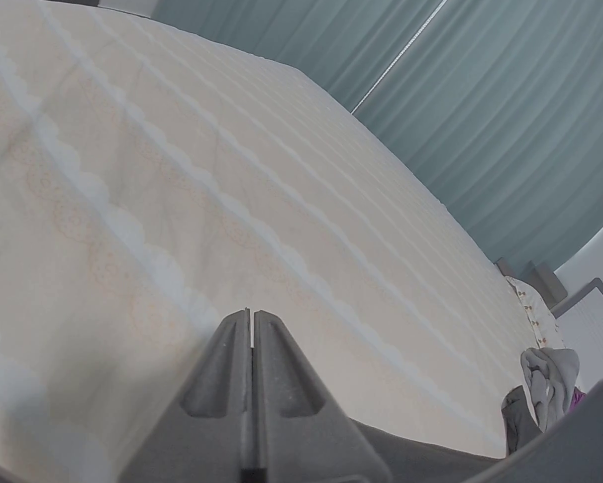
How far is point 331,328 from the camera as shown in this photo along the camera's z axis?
0.176 meters

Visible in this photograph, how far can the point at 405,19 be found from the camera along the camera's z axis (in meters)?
0.993

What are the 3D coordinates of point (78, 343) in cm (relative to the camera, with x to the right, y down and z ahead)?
(-8.0, 4.3, 7.3)

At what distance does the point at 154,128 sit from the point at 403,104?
1.402m

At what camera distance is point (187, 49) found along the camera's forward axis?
1.032ft

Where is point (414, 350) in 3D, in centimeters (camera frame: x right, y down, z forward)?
(10.4, 10.2, 23.1)

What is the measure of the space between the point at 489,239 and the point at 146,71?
184.4 cm

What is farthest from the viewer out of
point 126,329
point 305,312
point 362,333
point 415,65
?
point 415,65

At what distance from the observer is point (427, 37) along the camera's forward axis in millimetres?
1012

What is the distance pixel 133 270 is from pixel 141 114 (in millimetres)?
137

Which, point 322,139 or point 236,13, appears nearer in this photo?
point 322,139

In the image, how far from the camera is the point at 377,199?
1.407 feet

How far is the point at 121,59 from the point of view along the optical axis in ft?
0.591

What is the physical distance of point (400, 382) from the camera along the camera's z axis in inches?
7.56

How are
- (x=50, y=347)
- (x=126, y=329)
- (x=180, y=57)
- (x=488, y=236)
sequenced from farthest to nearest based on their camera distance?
(x=488, y=236) > (x=180, y=57) > (x=126, y=329) > (x=50, y=347)

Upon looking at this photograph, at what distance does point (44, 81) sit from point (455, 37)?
5.212 ft

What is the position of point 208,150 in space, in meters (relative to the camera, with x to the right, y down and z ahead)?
(-0.077, -0.075, 0.195)

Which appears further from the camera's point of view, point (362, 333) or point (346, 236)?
point (346, 236)

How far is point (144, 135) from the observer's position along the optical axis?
0.501 ft

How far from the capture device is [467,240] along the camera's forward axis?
3.155ft

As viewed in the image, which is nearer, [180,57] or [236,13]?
[180,57]

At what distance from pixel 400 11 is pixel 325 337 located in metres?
1.545

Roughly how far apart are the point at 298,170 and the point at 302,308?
172mm
